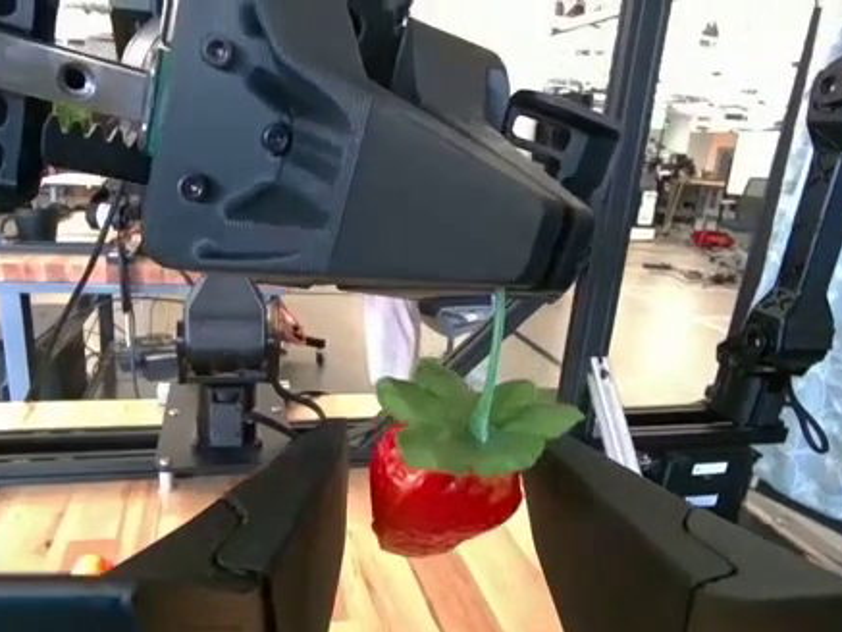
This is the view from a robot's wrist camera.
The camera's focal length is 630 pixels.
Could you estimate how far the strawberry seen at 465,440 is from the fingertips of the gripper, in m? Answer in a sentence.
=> From the fingertips, the distance to the strawberry seen at 465,440 comes to 0.012 m.
